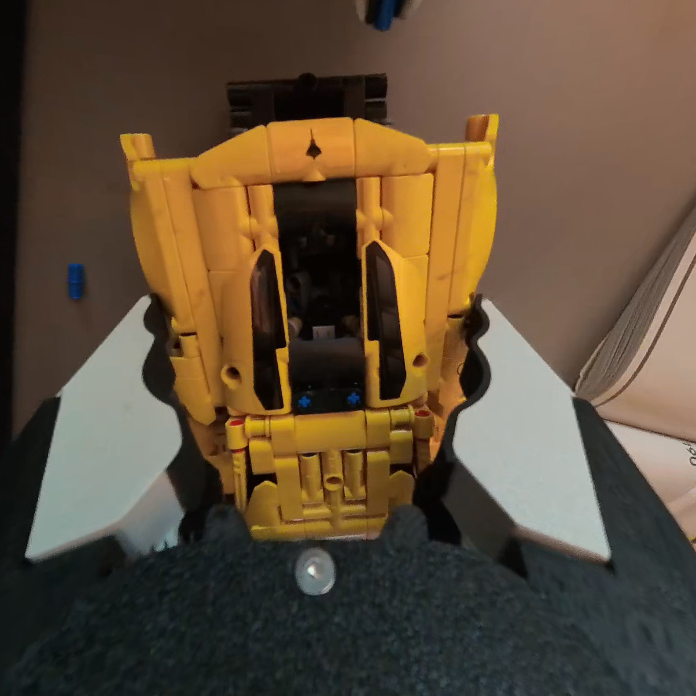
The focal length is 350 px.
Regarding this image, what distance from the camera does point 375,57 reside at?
0.127 metres

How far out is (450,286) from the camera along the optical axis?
0.121m

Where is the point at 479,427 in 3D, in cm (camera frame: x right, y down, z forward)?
(2.8, 1.6, 8.0)

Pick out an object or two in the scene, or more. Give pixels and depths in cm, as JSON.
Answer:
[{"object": "car", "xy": [310, 270], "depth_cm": 11.4}]

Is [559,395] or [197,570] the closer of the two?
[197,570]

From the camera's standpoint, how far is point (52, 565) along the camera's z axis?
5.3cm

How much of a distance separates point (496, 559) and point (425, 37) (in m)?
0.163

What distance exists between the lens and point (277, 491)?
13.1 centimetres

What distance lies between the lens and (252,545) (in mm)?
53

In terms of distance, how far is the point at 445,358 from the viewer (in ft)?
0.444

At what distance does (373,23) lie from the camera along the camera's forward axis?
83 millimetres

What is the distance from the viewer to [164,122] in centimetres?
12.7

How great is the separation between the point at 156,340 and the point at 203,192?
4.5cm

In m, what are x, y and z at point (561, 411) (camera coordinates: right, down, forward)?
(0.047, 0.014, 0.084)

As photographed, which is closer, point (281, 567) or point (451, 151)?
point (281, 567)

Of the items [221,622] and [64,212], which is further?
[64,212]
